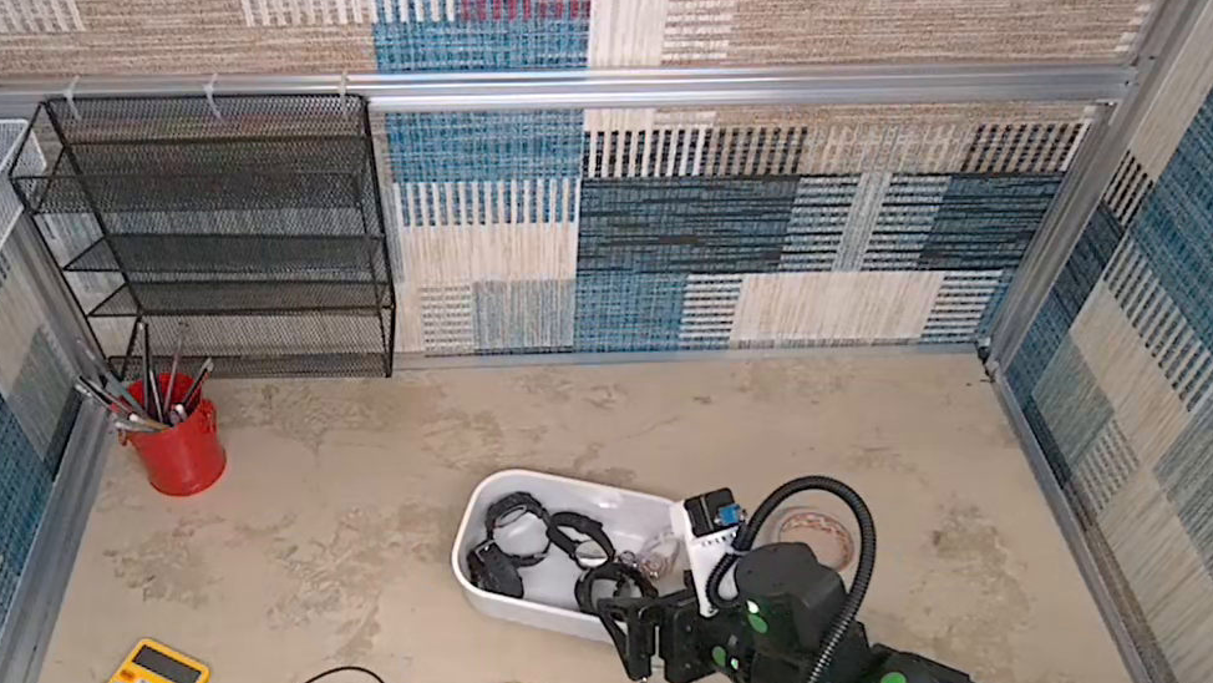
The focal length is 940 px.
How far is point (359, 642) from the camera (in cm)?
98.2
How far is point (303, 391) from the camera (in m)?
1.207
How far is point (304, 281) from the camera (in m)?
1.168
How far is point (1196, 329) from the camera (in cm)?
91.5
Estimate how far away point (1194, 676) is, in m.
0.934
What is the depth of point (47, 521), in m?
1.145
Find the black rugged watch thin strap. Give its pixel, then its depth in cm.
(518, 525), 106.9 cm
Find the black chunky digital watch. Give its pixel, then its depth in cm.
(491, 570), 96.2 cm
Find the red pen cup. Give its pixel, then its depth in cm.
(187, 458), 110.3 cm
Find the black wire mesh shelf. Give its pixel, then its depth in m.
(228, 233), 1.121 m
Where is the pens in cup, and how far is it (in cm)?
(146, 405), 106.7 cm
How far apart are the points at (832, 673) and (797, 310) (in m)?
0.713
